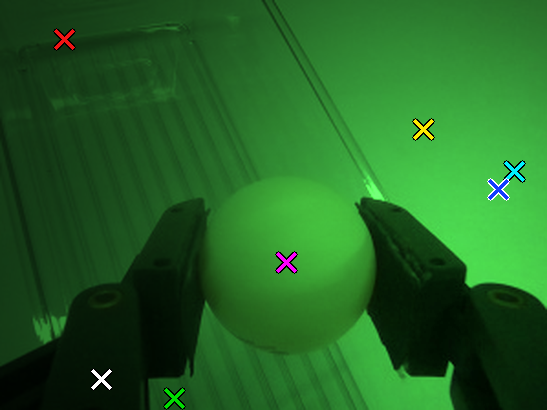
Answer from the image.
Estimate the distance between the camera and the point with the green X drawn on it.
151 mm.
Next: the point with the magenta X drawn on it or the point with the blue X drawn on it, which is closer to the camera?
The point with the magenta X drawn on it.
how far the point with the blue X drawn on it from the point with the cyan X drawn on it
20 mm.
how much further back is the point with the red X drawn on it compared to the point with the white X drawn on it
152 mm.
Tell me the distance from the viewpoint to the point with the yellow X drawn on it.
241 mm.
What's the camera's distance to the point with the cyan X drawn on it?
245 mm.
